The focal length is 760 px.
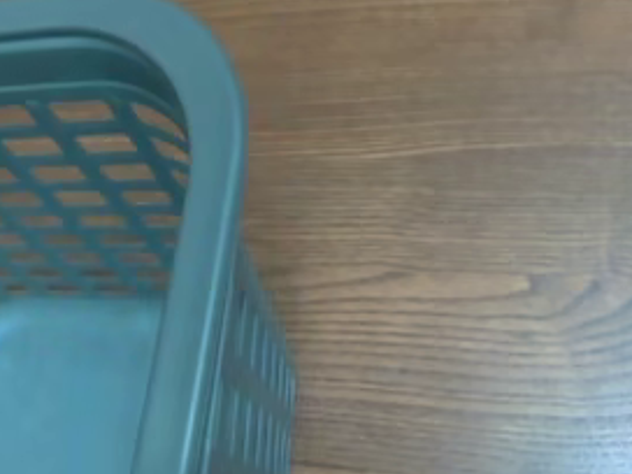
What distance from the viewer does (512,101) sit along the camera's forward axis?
512mm

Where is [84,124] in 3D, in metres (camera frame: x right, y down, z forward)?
(-0.089, -0.043, 0.285)

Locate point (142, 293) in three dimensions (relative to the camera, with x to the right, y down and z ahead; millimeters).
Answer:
(-107, 34, 464)

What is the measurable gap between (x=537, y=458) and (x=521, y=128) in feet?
0.683

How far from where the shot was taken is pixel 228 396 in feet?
0.850

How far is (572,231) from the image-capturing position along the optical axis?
471 millimetres

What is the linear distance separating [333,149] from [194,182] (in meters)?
0.325

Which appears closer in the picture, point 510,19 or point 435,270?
point 435,270

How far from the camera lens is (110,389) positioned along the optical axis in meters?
0.469

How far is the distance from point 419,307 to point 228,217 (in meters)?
0.287

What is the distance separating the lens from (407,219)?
496 mm

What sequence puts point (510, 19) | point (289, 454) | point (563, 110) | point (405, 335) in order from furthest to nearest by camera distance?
point (510, 19)
point (563, 110)
point (405, 335)
point (289, 454)

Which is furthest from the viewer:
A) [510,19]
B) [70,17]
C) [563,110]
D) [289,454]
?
[510,19]

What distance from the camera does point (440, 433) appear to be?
44.4cm

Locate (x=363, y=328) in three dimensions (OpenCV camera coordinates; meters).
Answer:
(0.029, 0.056, 0.475)

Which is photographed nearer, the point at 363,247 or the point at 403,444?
the point at 403,444

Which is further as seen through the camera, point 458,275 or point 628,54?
point 628,54

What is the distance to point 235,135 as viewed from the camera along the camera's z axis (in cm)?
21.2

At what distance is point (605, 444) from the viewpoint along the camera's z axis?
1.392ft

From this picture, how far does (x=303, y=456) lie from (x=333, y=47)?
29.1 centimetres

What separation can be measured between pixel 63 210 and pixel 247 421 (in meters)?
0.146

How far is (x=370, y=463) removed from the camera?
0.446 metres

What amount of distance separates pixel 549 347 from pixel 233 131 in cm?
30.0
